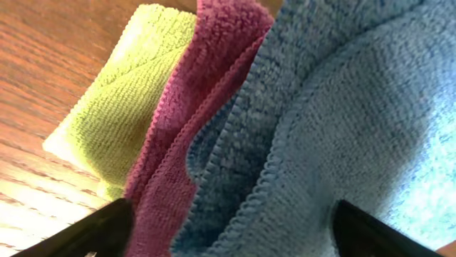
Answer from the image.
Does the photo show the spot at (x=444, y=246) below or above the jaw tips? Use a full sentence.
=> In the photo, the spot at (x=444, y=246) is below the jaw tips.
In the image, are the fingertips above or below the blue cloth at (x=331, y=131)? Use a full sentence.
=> In the image, the fingertips are below the blue cloth at (x=331, y=131).
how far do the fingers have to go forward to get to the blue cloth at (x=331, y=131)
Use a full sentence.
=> To be level with the blue cloth at (x=331, y=131), the gripper must still advance 0.9 cm.
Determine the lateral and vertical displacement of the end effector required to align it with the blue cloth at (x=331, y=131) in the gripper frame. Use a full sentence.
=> The alignment correction needed for the blue cloth at (x=331, y=131) in the gripper frame is 4.0 cm to the right and 3.2 cm up.
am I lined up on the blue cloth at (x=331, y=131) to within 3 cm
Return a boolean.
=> False
